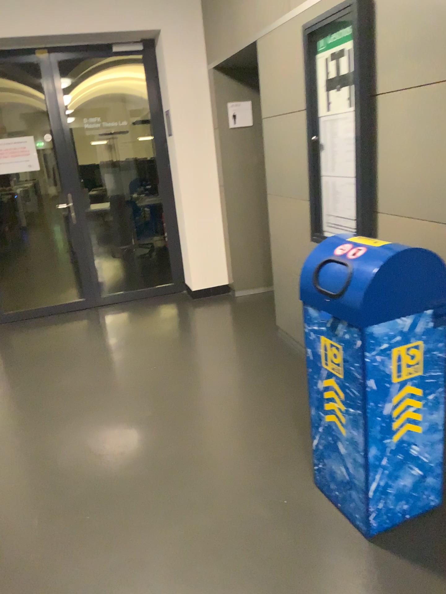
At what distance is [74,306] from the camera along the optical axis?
4902 mm

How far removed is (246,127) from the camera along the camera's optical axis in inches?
172

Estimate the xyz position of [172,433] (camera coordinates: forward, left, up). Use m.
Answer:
(2.61, 0.27, -0.76)

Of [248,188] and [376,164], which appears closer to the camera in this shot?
[376,164]

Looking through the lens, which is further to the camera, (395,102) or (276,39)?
(276,39)

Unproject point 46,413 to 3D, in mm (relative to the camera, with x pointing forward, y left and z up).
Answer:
(2949, 1051, -735)

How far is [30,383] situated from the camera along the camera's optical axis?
3.38 m

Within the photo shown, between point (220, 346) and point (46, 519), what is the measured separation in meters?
1.83

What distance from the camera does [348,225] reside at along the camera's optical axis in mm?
2629

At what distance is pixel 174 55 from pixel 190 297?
221 centimetres

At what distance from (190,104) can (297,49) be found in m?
1.79

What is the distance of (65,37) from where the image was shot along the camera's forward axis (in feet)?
13.3

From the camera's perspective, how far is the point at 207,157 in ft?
15.1

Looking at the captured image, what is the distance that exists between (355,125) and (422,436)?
4.72 ft

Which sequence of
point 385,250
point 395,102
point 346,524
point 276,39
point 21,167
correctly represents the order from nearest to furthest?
point 385,250
point 346,524
point 395,102
point 276,39
point 21,167

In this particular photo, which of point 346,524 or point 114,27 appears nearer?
point 346,524

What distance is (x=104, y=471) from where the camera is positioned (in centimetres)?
236

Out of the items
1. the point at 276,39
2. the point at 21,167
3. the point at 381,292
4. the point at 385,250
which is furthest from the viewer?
the point at 21,167

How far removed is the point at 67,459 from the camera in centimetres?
248

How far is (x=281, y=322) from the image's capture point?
13.0ft

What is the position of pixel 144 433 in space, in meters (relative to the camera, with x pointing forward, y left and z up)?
(2.63, 0.42, -0.77)

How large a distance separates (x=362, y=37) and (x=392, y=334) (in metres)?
1.37

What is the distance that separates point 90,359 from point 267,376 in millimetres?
1359
